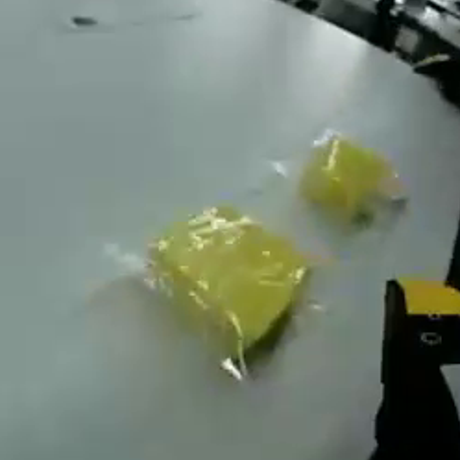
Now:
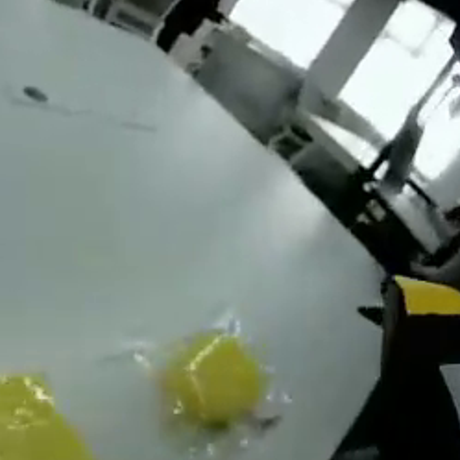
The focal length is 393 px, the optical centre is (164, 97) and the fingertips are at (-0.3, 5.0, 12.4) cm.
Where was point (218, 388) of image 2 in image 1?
[355, 181]
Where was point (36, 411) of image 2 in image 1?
[237, 226]
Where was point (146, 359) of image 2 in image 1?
[288, 173]
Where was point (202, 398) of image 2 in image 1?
[345, 186]
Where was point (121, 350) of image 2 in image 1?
[259, 178]
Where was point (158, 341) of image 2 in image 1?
[288, 160]
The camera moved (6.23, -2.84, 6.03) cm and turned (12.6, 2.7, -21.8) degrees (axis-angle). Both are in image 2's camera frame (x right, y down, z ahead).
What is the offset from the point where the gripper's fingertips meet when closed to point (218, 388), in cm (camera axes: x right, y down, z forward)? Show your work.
In image 1: (355, 181)
Lens distortion: too large to triangulate
Depth by eye ≈ 23.5 cm
Right of the camera ≈ 4.1 cm
Down from the camera ≈ 22.1 cm
From the fingertips = (right, down, depth) - fingertips = (4.1, 22.1, 23.5) - (-0.3, 5.0, 12.4) = (4.4, 17.1, 11.1) cm
Between the fingers? no
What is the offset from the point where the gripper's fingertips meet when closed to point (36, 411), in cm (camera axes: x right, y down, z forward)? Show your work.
In image 1: (237, 226)
Lens distortion: too large to triangulate
Depth by eye ≈ 15.4 cm
Right of the camera ≈ -7.0 cm
Down from the camera ≈ 17.1 cm
From the fingertips = (right, down, depth) - fingertips = (-7.0, 17.1, 15.4) - (-0.3, 5.0, 12.4) = (-6.7, 12.1, 3.0) cm
Between the fingers? no
